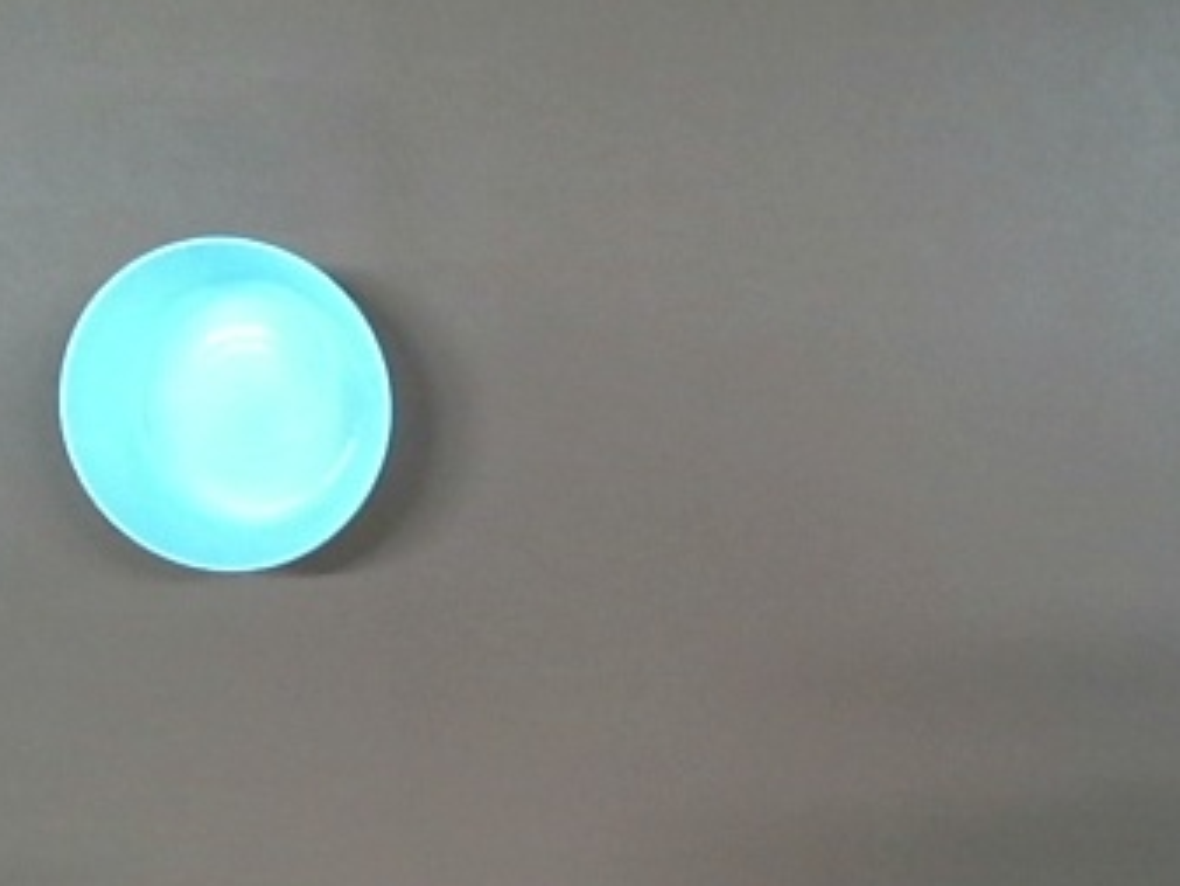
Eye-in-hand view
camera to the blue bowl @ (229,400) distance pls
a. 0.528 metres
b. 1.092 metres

a.

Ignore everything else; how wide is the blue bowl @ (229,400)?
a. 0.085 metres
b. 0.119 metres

b.

